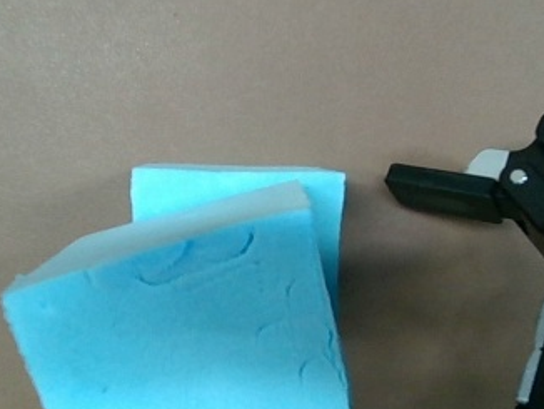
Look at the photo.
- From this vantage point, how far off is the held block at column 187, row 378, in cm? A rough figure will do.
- Around 12 centimetres
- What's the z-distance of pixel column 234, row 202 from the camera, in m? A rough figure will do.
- Around 0.16 metres
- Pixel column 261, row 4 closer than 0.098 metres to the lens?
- No
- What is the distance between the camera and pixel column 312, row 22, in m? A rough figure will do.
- Around 0.23 metres
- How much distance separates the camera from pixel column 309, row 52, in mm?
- Around 234 millimetres
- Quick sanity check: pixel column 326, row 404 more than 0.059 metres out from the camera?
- Yes
